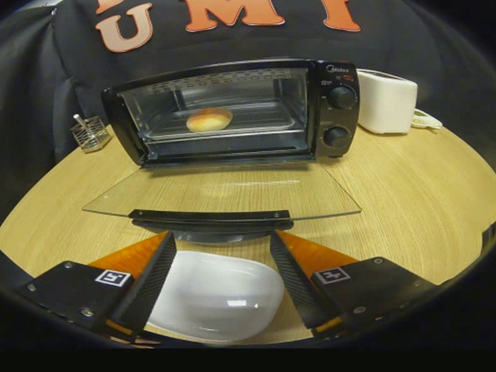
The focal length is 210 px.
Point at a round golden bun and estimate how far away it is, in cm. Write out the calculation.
Pixel: (209, 119)
Edges: (186, 121), (231, 118)
Size in pixels = √((231 − 186)² + (121 − 118)²) = 45 px
Real size ≈ 7.6 cm
Depth = focal length × real size ÷ size in pixels = 210 × 7.6 ÷ 45 = 35.5 cm
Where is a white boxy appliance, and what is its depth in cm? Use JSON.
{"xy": [387, 102], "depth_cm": 28.9}
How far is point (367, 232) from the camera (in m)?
0.186
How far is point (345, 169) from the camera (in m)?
0.290
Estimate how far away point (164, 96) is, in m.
0.438
